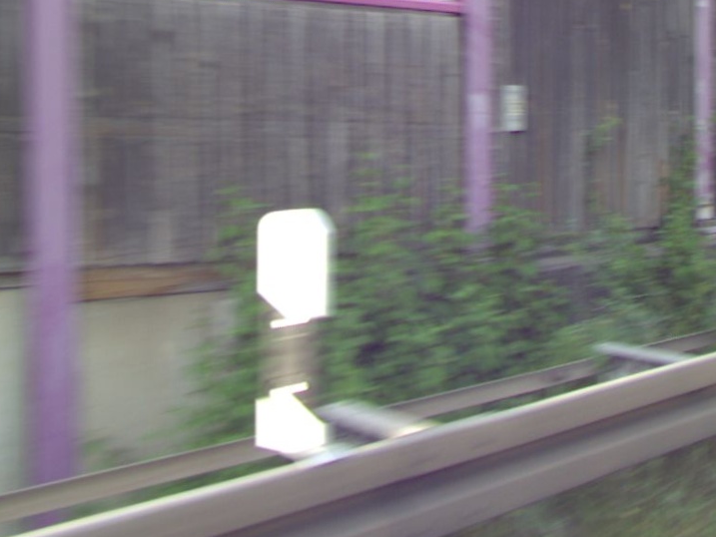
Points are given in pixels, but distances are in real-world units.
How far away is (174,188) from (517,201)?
5.69ft

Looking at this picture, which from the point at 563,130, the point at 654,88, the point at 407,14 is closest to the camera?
the point at 407,14

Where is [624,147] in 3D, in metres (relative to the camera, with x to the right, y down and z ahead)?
(1.49, -0.65, 5.48)

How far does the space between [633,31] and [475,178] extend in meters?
1.50

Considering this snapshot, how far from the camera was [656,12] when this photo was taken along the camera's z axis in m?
5.52

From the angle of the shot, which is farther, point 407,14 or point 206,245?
point 407,14

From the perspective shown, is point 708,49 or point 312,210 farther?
point 708,49

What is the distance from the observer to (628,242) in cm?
555

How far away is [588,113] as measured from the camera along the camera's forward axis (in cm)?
523

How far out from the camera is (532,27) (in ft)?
16.0

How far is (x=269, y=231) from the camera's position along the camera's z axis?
4.23m

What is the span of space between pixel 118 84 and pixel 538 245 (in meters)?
2.27

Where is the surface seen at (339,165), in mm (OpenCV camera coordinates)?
(-85, -445, 4434)

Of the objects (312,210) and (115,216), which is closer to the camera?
(115,216)

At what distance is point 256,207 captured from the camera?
4.24 m

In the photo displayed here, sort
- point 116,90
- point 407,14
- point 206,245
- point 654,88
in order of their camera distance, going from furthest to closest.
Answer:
point 654,88 → point 407,14 → point 206,245 → point 116,90

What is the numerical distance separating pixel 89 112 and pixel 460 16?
1848mm

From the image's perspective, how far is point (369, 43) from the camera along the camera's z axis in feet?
14.6

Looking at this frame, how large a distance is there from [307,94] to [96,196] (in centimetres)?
99

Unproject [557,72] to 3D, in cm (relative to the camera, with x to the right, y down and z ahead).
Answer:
(103, -97, 501)

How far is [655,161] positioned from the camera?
566 cm

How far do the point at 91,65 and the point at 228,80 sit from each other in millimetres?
571

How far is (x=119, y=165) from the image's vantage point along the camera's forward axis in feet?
12.9
